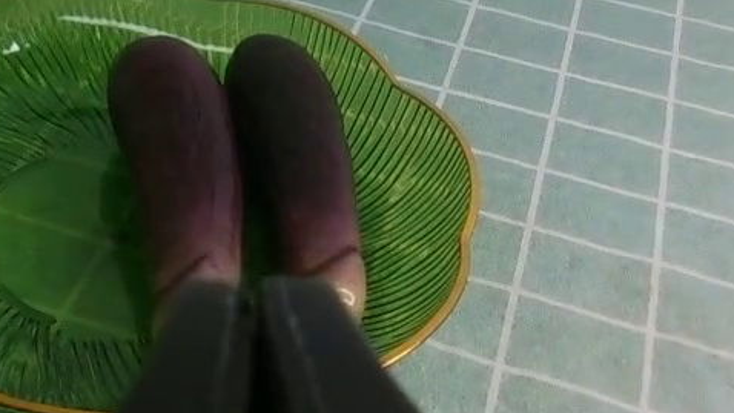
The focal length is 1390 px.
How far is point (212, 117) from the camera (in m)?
0.51
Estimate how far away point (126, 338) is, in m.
0.47
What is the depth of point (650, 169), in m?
0.59
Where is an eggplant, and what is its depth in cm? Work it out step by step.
Position in the image: (292, 146)
Edge pixels: (251, 187), (352, 167)
Size in pixels = sqrt((352 - 251)^2 + (187 - 167)^2) = 103 px
Physical size: about 3.7 cm
Depth = focal length * physical size / size in pixels = 1390 * 3.7 / 103 = 49.9 cm
